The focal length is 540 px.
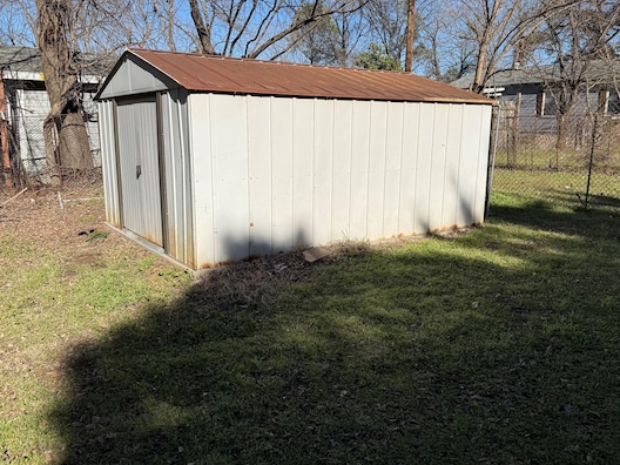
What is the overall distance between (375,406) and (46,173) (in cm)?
1155

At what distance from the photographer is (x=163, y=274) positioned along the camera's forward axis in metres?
5.55

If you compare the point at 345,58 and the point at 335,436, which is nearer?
the point at 335,436

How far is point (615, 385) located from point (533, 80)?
24.0 m

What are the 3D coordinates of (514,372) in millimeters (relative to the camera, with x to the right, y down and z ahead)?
(1306, 894, 3422)

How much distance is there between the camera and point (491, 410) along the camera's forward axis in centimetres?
299

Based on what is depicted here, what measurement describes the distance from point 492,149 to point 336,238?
3.29 metres

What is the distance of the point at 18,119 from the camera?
13384 mm

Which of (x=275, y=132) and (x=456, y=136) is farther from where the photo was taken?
(x=456, y=136)

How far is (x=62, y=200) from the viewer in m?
10.0

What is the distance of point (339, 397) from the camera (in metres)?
3.17

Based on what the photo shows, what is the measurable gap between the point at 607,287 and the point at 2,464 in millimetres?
4938

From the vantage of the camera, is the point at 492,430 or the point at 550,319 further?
the point at 550,319

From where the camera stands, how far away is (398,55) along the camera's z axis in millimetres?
29441

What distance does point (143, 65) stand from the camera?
19.2ft

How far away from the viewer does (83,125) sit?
12396mm

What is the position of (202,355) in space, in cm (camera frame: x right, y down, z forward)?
(-74, 85, 374)

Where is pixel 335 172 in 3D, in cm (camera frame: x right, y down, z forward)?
(29, -70, 625)

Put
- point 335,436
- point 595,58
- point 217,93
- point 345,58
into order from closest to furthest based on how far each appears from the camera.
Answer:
point 335,436
point 217,93
point 595,58
point 345,58

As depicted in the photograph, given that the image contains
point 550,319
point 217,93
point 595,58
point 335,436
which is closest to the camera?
point 335,436

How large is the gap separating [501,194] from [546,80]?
38.1ft

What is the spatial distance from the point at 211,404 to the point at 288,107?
3511 mm

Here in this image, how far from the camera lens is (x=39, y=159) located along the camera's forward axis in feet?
43.6
